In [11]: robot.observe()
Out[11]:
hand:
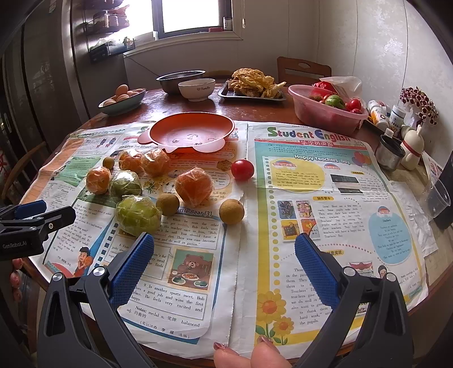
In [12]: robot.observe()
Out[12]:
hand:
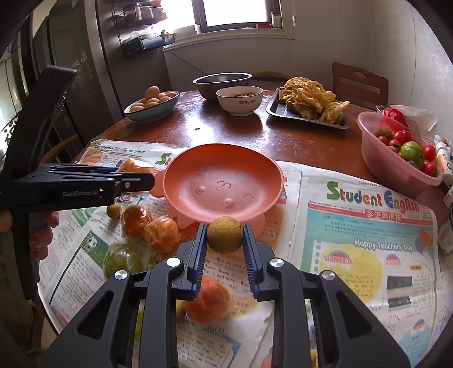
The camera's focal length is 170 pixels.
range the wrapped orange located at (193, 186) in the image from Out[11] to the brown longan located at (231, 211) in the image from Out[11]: 5 centimeters.
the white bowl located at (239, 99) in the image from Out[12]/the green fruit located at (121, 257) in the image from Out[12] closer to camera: The green fruit.
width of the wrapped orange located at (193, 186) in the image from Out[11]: 4 centimeters.
